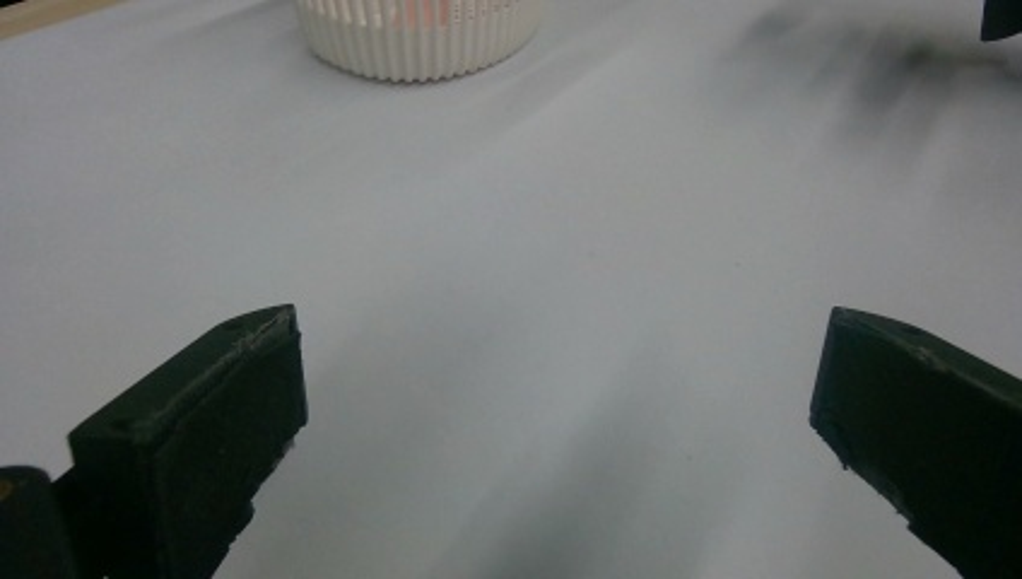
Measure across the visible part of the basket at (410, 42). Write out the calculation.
Real size ≈ 12.0 cm
Opposite edges: (307, 41), (526, 41)
Apparent size = 526 − 307 = 219 px
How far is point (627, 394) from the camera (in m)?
0.178
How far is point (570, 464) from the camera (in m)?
0.161
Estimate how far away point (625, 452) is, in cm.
16.5
